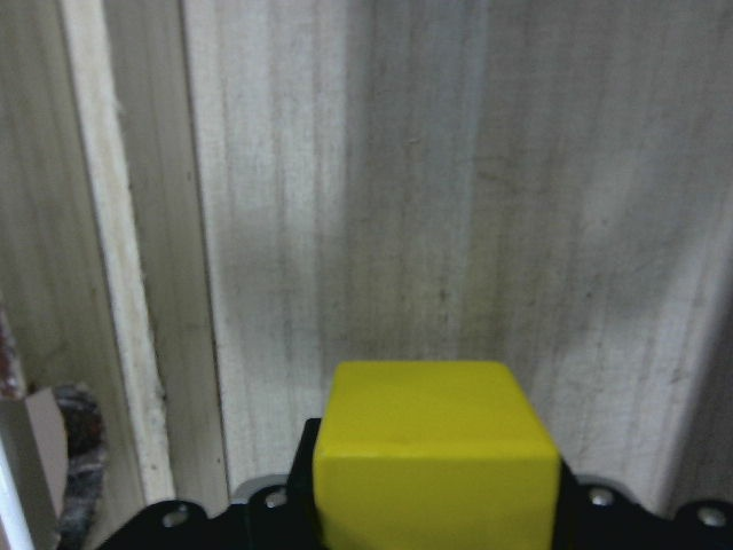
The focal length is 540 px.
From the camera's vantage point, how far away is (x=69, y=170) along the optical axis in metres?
0.115

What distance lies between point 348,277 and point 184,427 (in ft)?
0.214

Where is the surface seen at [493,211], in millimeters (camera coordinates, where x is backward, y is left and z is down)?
(-150, -33, -17)

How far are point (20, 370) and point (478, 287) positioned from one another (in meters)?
0.114

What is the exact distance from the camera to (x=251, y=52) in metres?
0.134

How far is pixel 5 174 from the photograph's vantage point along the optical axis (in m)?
0.095

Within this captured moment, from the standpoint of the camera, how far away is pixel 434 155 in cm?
14.4

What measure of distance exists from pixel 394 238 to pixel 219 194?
50 millimetres

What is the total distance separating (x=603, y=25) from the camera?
132 mm

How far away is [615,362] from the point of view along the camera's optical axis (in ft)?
0.553

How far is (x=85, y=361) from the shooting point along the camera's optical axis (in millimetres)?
116

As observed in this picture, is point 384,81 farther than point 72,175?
Yes

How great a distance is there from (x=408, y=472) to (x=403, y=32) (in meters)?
0.104

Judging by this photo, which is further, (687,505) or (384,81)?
(384,81)

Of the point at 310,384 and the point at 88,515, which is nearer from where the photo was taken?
the point at 88,515

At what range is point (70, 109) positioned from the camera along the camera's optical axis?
0.116 meters

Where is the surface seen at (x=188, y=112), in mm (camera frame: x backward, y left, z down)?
(-138, 48, -41)
